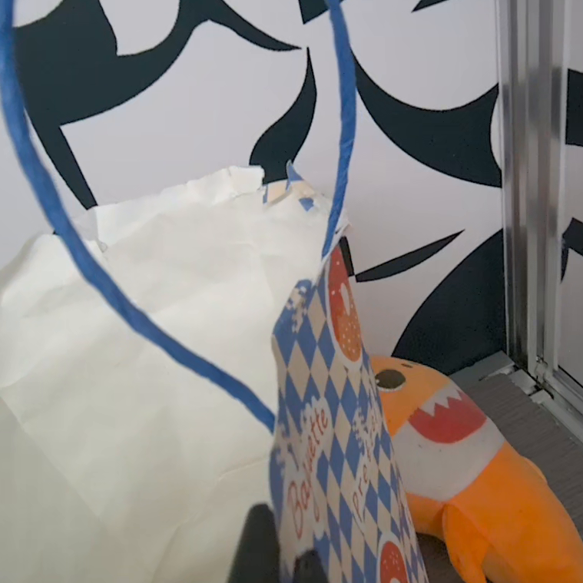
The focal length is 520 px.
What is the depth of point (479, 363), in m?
0.522
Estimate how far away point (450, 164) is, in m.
0.423
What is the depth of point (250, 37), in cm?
33.2
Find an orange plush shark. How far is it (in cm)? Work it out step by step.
Pixel: (495, 494)
Edges: (455, 569), (554, 492)
Span in pixels = sqrt((554 - 455)^2 + (569 - 492)^2) = 125 px
Actual span: about 7.6 cm
Depth = focal length * actual span / span in pixels = 520 * 7.6 / 125 = 31.6 cm
